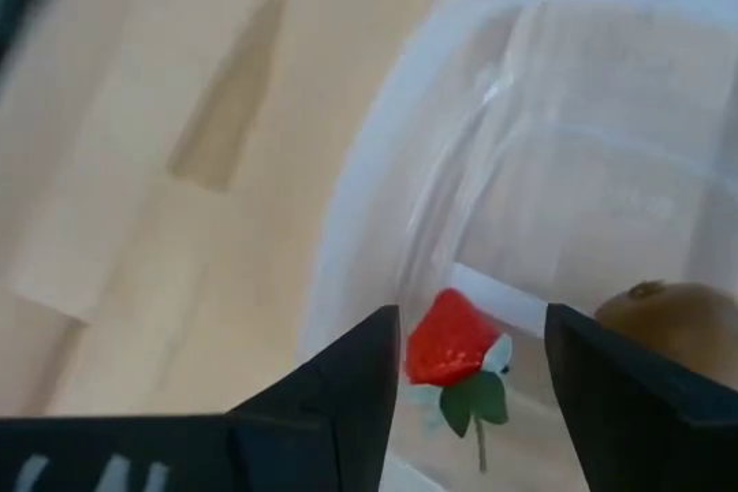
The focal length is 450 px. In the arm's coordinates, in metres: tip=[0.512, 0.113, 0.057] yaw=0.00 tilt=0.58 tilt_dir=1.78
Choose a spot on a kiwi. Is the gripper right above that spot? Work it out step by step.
Kiwi: pixel (688, 320)
Going straight down, the gripper lands at: (484, 330)
Gap right in the picture ≈ 0.051 m
Gap up in the picture ≈ 0.000 m
Picture right, in the arm's axes = (cos(yaw), sin(yaw)) = (cos(0.00), sin(0.00)) = (1.000, 0.000)
Picture up, in the arm's axes = (-sin(yaw), cos(yaw)) = (0.000, 1.000)
Move = gap right × picture right + gap up × picture up = 0.051 × (1.000, 0.000) + 0.000 × (0.000, 1.000) = (0.051, 0.000) m
New position = tip + move = (0.512, 0.113) + (0.051, 0.000) = (0.563, 0.113) m
Distance to move = √(0.051² + 0.000²) = 0.051 m
Lined up (within 0.02 m)? 0.051 ≥ 0.02, so no
